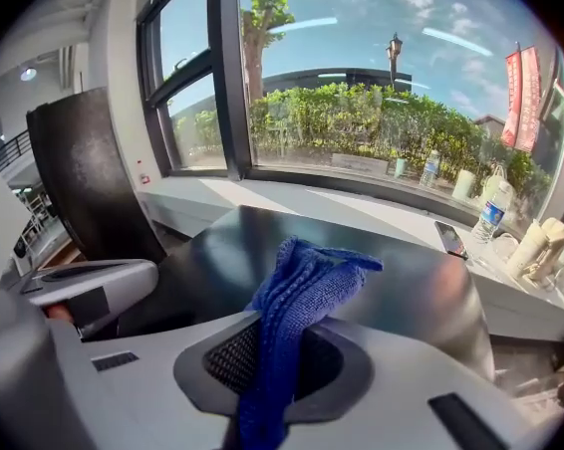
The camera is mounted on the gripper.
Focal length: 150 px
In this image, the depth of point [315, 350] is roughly 6.4 centimetres.
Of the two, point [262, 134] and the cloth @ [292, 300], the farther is point [262, 134].
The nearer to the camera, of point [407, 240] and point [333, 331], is point [333, 331].
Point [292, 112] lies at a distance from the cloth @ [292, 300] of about 76.1 centimetres.
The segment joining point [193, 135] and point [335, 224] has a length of 117.5 centimetres.
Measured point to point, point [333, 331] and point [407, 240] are 41.3 centimetres apart.
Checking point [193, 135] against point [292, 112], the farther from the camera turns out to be point [193, 135].
